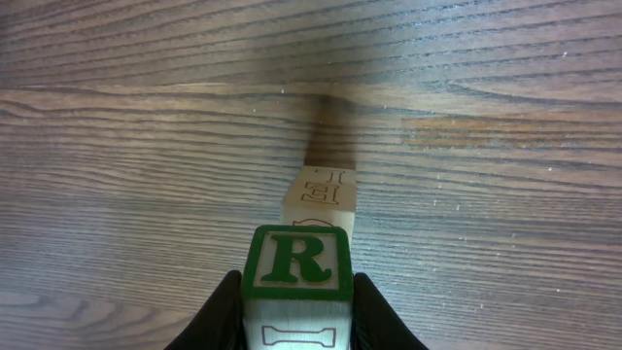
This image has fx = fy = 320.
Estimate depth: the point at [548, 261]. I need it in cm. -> 17.8 cm
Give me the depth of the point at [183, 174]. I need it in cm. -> 19.6 cm
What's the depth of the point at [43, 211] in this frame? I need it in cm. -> 22.2 cm
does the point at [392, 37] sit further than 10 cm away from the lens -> yes
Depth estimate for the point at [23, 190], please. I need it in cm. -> 21.9 cm
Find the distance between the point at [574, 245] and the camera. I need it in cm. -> 17.3 cm
